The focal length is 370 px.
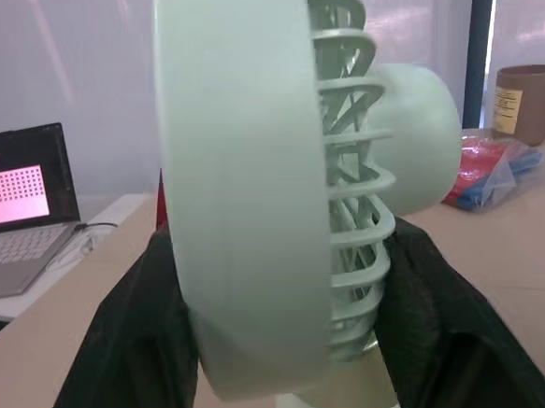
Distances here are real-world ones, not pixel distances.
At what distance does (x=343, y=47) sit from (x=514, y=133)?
519 mm

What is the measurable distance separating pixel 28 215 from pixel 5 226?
0.056m

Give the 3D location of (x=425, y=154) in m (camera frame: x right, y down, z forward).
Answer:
(0.046, -0.015, 0.109)

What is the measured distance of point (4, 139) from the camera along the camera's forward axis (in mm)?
713

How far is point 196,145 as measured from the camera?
56 millimetres

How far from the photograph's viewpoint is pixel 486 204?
370 mm

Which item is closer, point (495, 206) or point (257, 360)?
point (257, 360)

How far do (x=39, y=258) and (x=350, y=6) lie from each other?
68.2cm

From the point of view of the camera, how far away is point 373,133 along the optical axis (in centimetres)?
7.0

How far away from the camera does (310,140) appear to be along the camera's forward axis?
2.23 inches

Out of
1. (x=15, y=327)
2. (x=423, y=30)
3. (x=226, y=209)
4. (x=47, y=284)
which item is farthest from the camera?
(x=423, y=30)

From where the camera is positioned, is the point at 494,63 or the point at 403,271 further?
the point at 494,63

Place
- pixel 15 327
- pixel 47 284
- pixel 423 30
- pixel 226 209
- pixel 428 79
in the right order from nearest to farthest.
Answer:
pixel 226 209 < pixel 428 79 < pixel 15 327 < pixel 47 284 < pixel 423 30

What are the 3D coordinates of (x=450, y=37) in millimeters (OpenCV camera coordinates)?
(319, -299, 650)

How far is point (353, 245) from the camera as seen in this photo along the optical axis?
0.222 feet

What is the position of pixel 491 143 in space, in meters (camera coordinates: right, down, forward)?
(0.267, -0.074, 0.445)

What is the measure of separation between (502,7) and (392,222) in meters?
0.735

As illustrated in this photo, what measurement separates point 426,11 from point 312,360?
2.406 ft

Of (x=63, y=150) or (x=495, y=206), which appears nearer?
(x=495, y=206)

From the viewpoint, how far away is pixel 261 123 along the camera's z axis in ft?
0.185

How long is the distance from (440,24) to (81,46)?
28.69 inches

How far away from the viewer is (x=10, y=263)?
60.3 centimetres

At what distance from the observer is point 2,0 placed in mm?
765
